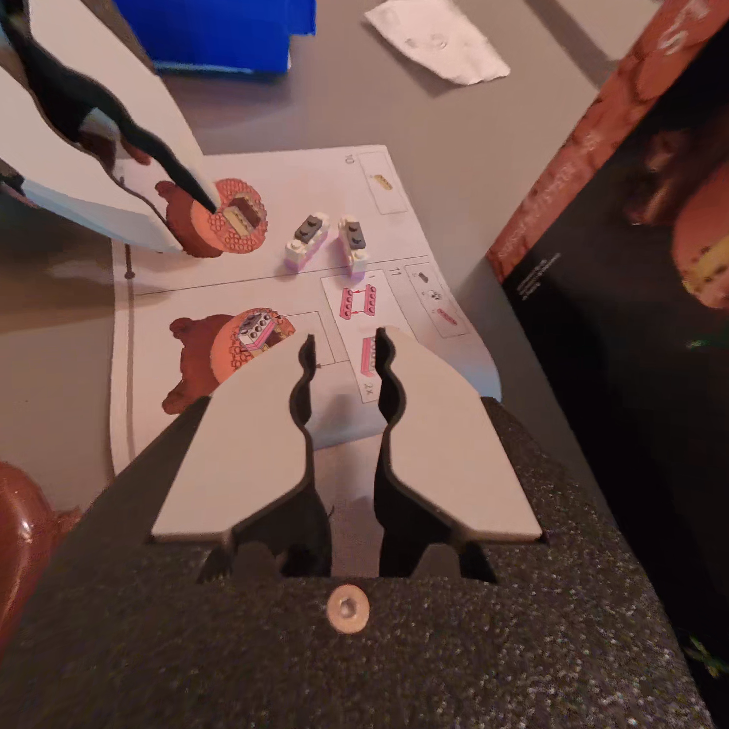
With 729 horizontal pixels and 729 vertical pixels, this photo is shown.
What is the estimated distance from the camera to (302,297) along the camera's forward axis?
0.191 meters

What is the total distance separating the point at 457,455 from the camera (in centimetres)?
7.8

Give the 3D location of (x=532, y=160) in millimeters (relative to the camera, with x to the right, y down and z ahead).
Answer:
(127, -156, 275)

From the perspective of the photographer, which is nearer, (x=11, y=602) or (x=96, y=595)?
(x=96, y=595)

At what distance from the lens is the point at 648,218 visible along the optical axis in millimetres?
135

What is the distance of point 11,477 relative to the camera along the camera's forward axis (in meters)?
0.118

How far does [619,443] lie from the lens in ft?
0.536

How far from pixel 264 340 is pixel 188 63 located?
221 mm

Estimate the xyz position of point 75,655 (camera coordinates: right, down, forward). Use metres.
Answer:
(-0.039, 0.039, 0.047)

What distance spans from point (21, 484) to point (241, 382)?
9.4cm

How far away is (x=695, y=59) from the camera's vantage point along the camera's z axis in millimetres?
115

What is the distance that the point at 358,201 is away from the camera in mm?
228

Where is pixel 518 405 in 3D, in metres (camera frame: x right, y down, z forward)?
(0.079, 0.021, 0.189)

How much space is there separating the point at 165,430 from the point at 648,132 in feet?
0.603

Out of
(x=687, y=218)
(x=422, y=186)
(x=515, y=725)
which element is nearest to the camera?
(x=515, y=725)

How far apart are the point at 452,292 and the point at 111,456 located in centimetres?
18.8

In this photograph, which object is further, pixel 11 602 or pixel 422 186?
pixel 422 186

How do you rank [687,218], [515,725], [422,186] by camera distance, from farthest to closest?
[422,186], [687,218], [515,725]

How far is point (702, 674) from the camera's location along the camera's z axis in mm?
147

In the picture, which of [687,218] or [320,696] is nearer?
[320,696]

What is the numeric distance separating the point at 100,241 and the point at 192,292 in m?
0.059

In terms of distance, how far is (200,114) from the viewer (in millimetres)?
234

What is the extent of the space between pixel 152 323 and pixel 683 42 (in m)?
0.227
